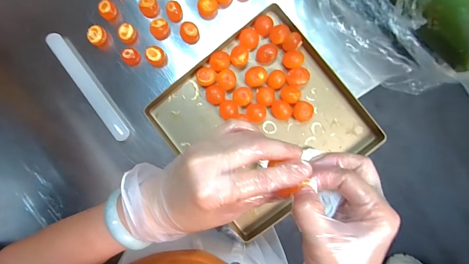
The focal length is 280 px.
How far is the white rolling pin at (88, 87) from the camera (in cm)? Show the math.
Opposite edges: (51, 32), (128, 138)
Physical size: about 22.8 cm
Size in pixels = sqrt((128 - 51)^2 + (138 - 32)^2) = 131 px
Depth = focal length * physical size / size in pixels = 280 * 22.8 / 131 = 48.7 cm
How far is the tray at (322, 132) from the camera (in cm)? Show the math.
Opposite edges: (180, 77), (289, 213)
Physical size: about 29.0 cm
Size in pixels = sqrt((289 - 180)^2 + (213 - 77)^2) = 174 px
Depth = focal length * physical size / size in pixels = 280 * 29.0 / 174 = 46.7 cm
